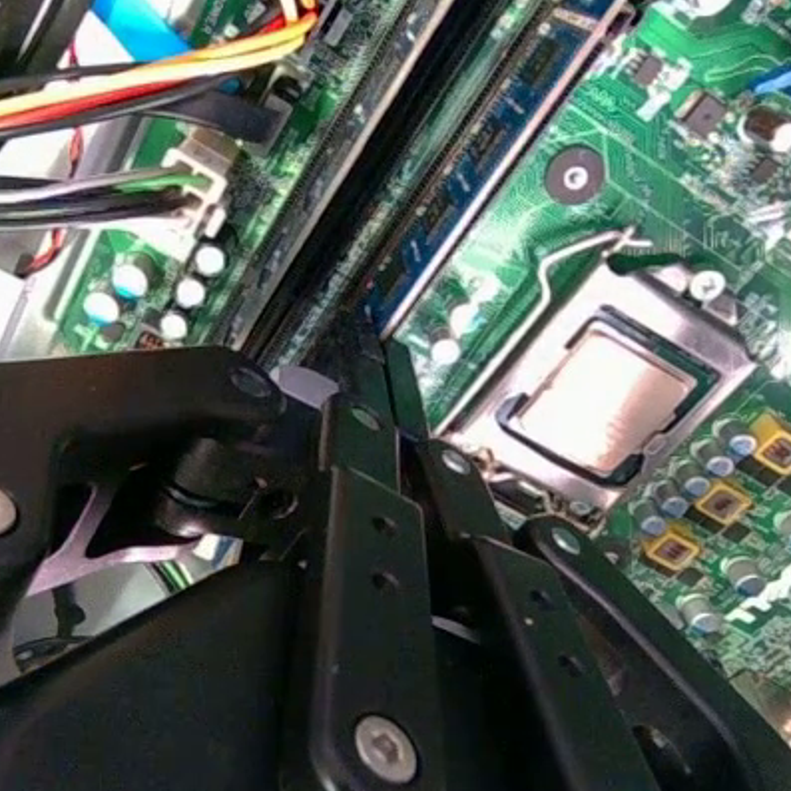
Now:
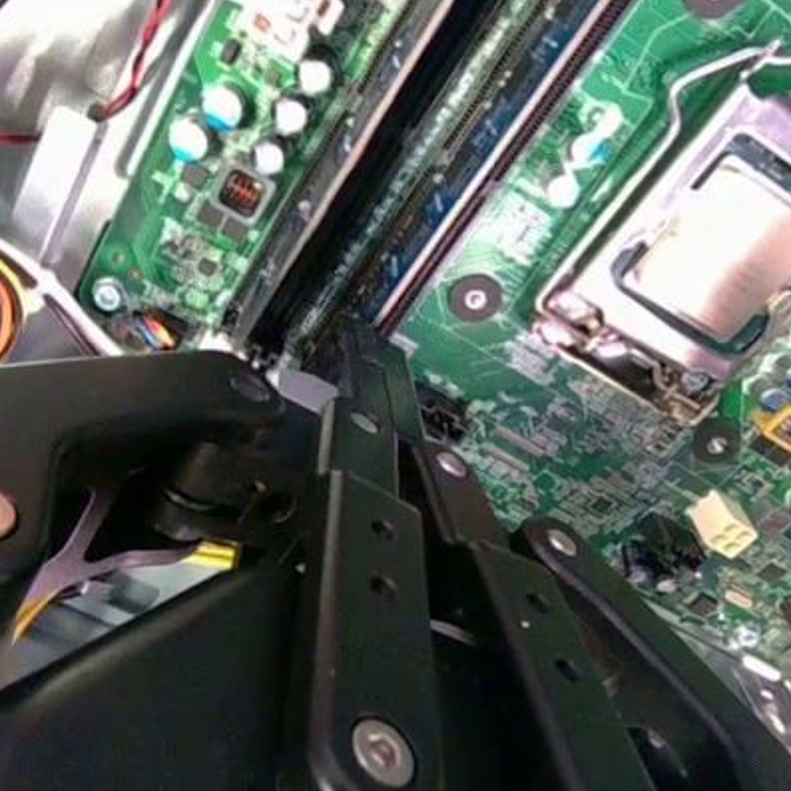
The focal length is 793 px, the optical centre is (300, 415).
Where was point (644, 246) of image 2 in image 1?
[525, 396]
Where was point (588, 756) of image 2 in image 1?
on the gripper
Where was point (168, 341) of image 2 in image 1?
hidden
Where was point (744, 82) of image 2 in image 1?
[604, 261]
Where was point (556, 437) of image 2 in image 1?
hidden
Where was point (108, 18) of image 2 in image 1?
hidden
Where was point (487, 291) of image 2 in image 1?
hidden
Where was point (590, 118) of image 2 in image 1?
[471, 284]
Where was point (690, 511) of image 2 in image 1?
hidden
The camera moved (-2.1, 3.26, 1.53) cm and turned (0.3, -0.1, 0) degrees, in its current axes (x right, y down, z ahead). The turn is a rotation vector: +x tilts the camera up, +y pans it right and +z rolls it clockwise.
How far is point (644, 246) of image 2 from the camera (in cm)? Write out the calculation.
In image 1: (525, 396)
Lens distortion: small
Without the rotation = (525, 396) rotated by (-0.3, 0.1, 0) degrees = (526, 400)
Disparity in y = 400 - 246 = 154 px
Pixels from centre = 400 - 415 = -15 px
Depth = (focal length * move down - pixels from centre * move ahead) / disparity = (793 * 3.26 - (-15) * 1.53) / 154 = (2585.18 - (-22.95)) / 154 = 2608.13 / 154 = 16.9 cm
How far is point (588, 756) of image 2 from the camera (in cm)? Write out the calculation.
In image 1: it moves with the camera, so can't triangulate
Depth: about 7.5 cm
